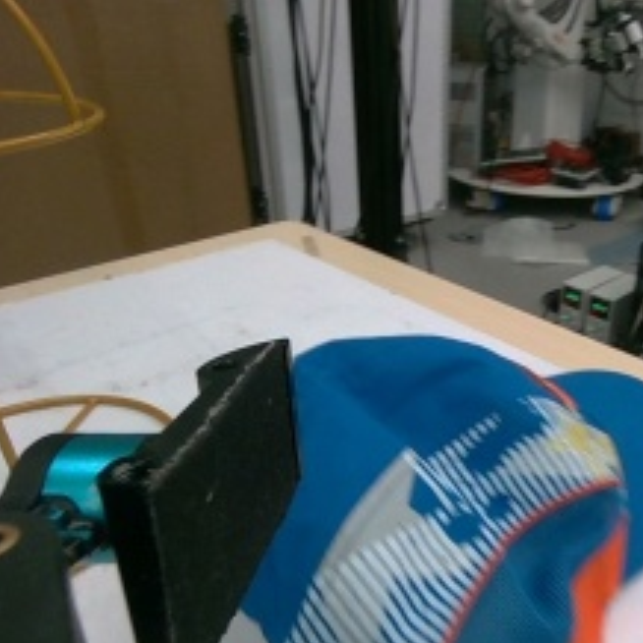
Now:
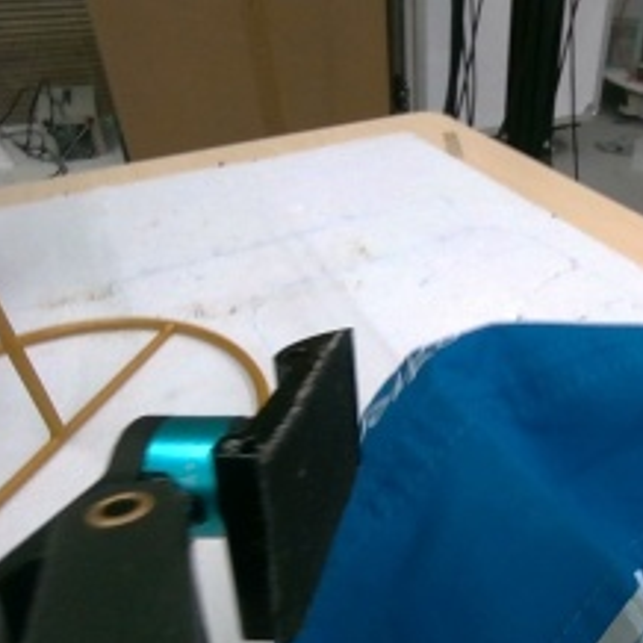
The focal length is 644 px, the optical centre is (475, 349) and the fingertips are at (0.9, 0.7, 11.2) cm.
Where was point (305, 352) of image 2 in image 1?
[230, 364]
